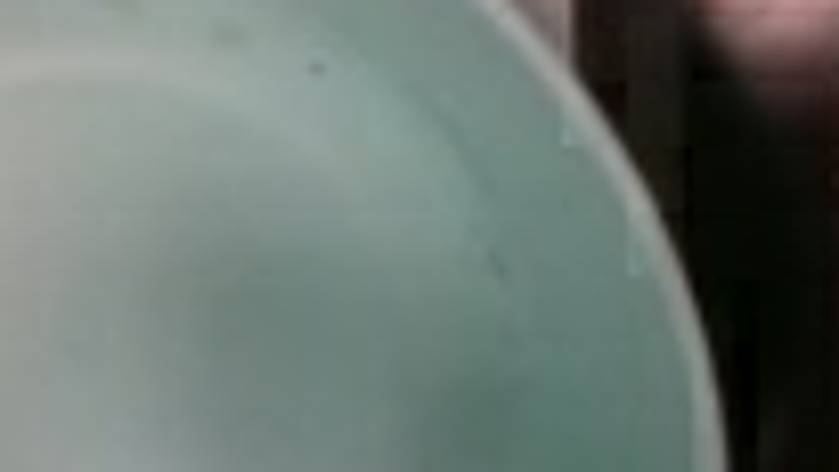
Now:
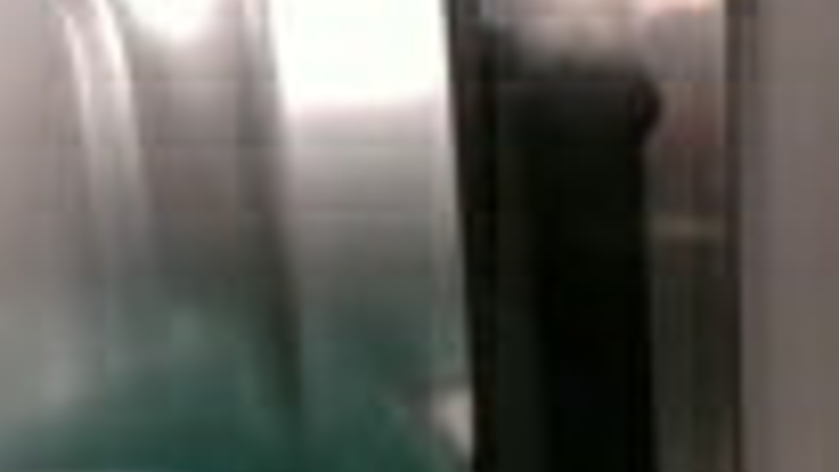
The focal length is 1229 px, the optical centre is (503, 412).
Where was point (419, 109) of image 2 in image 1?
out of view
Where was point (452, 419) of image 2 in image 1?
out of view
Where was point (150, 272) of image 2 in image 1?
out of view
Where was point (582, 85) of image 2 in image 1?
out of view
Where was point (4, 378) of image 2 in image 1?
out of view
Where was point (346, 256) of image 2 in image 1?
out of view
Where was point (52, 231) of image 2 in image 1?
out of view
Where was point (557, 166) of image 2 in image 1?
out of view
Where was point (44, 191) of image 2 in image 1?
out of view
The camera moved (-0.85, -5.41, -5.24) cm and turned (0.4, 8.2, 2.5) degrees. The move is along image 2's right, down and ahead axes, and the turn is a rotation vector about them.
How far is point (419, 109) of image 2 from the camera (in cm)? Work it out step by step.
Same point in image 1: out of view, so can't triangulate
Depth by eye ≈ 17.2 cm
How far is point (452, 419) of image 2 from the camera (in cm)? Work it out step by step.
Same point in image 1: out of view, so can't triangulate
Depth by eye ≈ 18.3 cm
